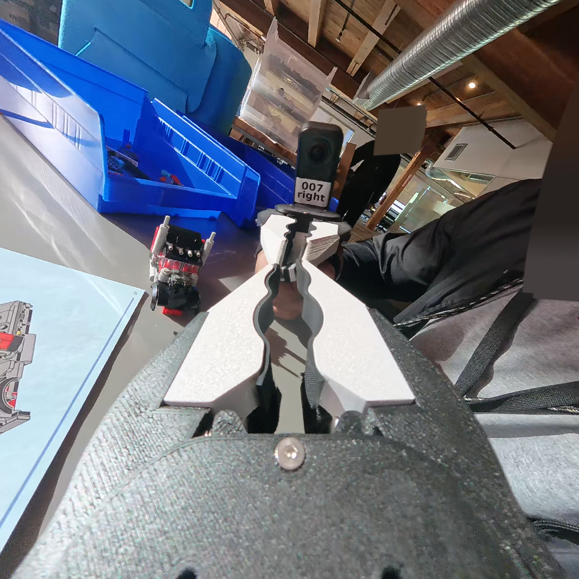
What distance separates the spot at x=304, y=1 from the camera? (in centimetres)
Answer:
~489 centimetres
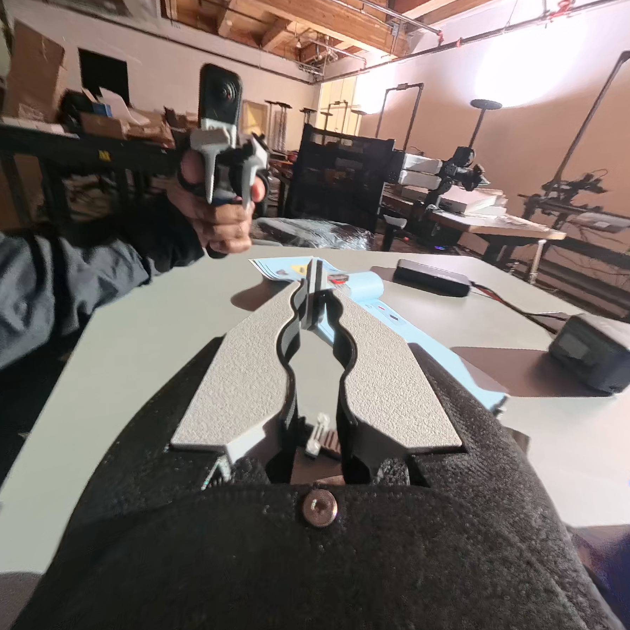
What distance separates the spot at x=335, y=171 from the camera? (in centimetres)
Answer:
~135 centimetres
